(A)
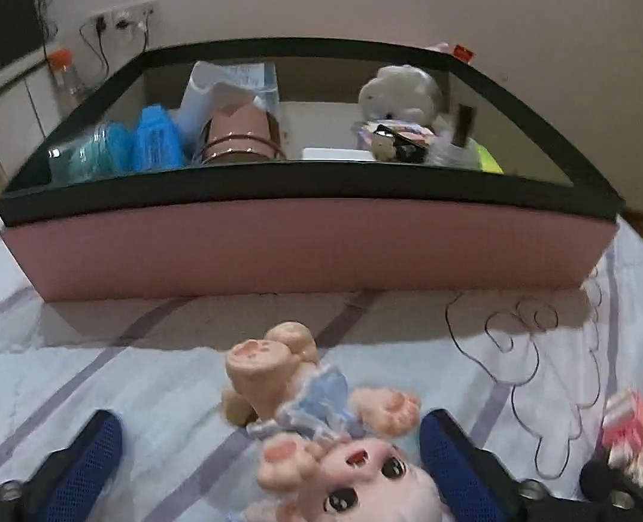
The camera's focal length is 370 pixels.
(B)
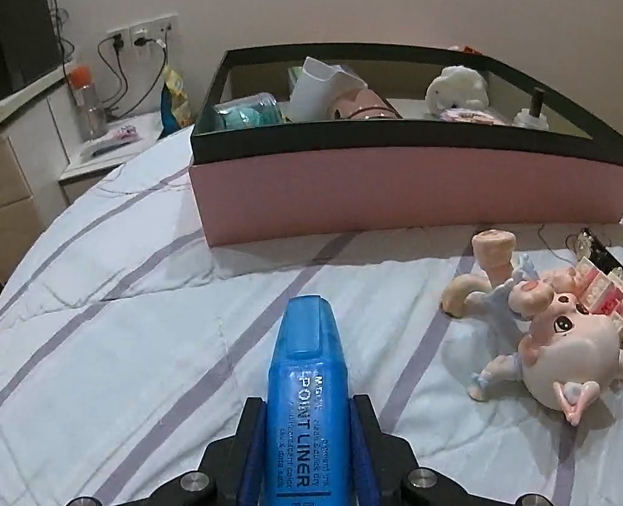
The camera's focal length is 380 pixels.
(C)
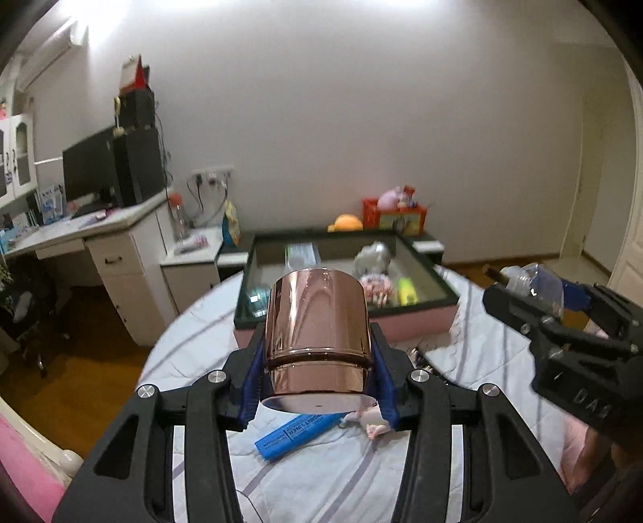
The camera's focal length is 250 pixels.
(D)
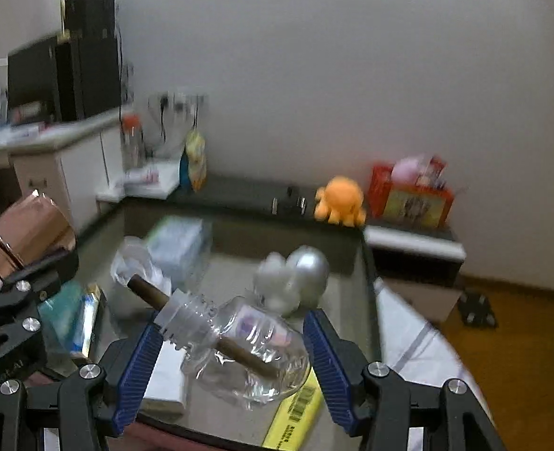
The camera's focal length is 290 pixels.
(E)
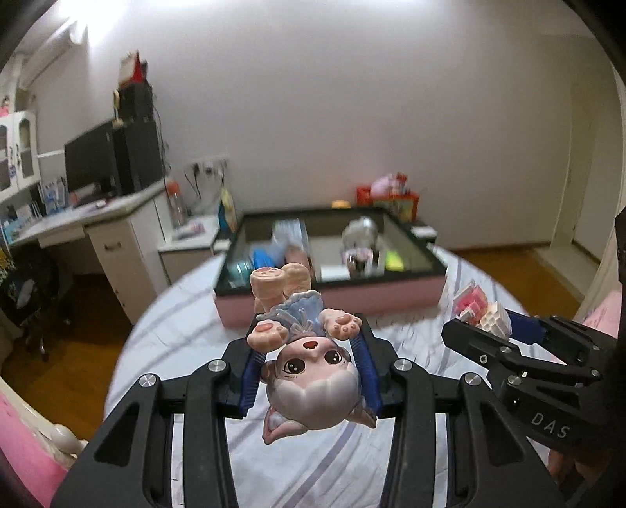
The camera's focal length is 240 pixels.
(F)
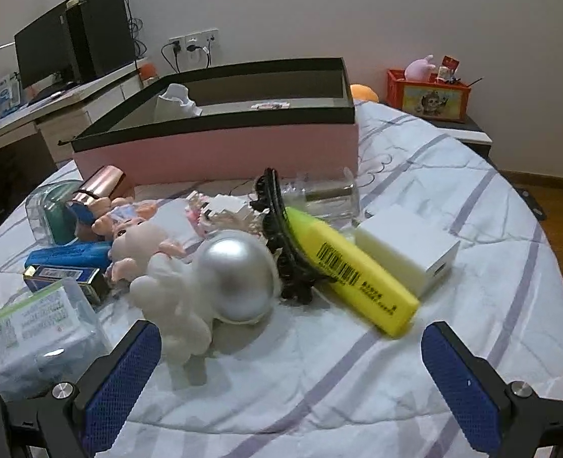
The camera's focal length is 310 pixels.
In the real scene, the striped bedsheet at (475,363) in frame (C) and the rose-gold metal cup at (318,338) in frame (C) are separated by 27.2 cm, point to point.
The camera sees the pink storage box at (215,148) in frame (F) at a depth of 24.4 cm.
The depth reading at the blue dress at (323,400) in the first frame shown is 8.5 cm.
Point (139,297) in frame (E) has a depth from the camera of 98.5 cm.
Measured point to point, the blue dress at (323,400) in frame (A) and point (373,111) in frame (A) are 21.3 cm apart.
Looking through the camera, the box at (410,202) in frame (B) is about 18.2 cm away.
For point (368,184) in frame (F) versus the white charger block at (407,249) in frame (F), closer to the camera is the white charger block at (407,249) in frame (F).
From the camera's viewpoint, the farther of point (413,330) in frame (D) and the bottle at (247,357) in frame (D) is point (413,330) in frame (D).
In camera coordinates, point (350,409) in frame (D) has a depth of 6.6 cm.
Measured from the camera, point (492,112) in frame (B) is 34.2 cm away.
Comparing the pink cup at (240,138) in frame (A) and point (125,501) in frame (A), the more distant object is the pink cup at (240,138) in frame (A).
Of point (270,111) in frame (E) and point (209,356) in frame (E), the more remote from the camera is point (270,111) in frame (E).
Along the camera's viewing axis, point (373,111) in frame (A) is 24.3 cm out.
